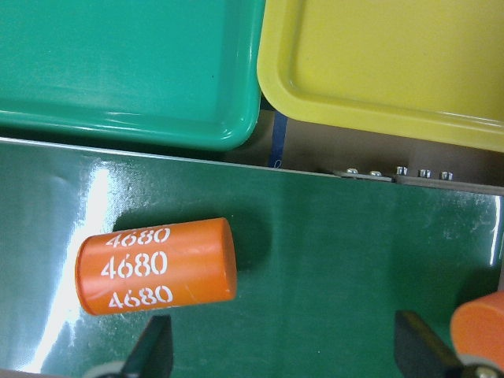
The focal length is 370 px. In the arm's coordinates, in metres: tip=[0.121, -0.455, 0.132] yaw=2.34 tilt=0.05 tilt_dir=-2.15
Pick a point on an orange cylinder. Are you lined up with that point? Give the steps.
Orange cylinder: pixel (181, 264)
Going straight down, the gripper lands at: (274, 275)
Error right in the image ≈ -0.050 m
Error up in the image ≈ 0.016 m
Image right, in the arm's axes = (cos(yaw), sin(yaw)) = (cos(2.34), sin(2.34)) = (-0.696, 0.718)
Image up, in the arm's axes = (-sin(yaw), cos(yaw)) = (-0.718, -0.696)
Move = error right × image right + error up × image up = -0.050 × (-0.696, 0.718) + 0.016 × (-0.718, -0.696) = (0.023, -0.047) m
Target = tip + move = (0.121, -0.455) + (0.023, -0.047) = (0.144, -0.502) m
Distance to move = √(0.023² + (-0.047)²) = 0.052 m
Lined up (within 0.02 m)? 0.052 ≥ 0.02, so no
